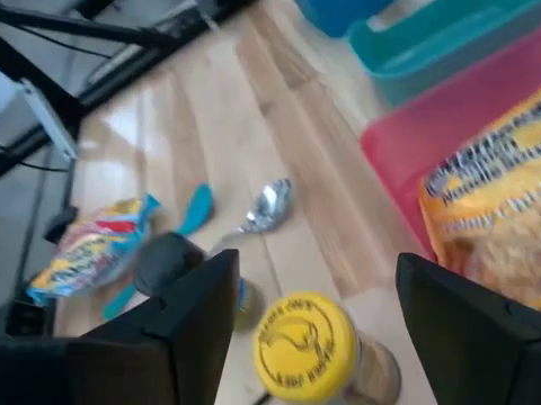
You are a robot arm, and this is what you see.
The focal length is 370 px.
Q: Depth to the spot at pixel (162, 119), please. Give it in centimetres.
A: 55.1 centimetres
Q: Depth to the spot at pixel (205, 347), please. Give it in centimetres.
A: 7.7 centimetres
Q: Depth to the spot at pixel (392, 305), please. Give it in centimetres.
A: 25.4 centimetres
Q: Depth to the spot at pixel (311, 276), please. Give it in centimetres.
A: 29.8 centimetres
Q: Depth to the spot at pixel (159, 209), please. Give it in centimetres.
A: 44.2 centimetres
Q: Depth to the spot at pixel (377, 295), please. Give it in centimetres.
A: 26.4 centimetres
